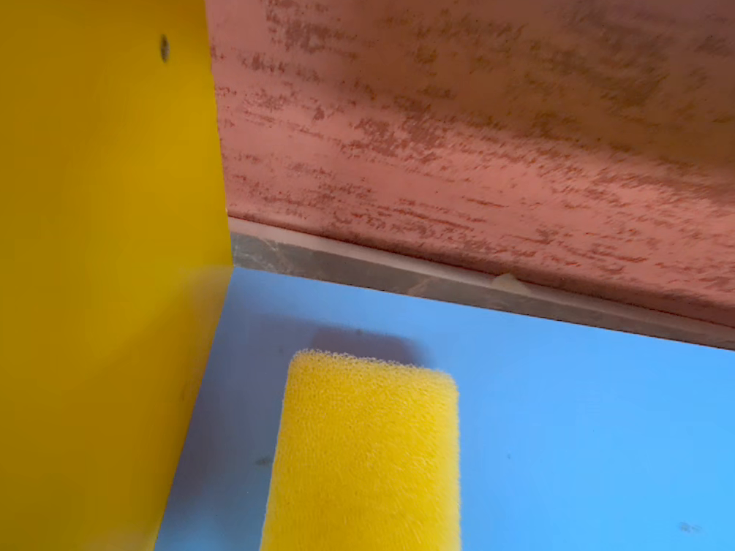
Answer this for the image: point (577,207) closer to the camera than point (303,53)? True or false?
False
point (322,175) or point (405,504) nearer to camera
Point (405,504)
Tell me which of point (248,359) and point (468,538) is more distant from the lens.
Point (248,359)
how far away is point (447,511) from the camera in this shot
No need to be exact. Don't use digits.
Seventeen centimetres
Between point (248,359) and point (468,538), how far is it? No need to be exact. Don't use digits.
Twelve centimetres
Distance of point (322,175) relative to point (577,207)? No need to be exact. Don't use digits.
Twenty-one centimetres
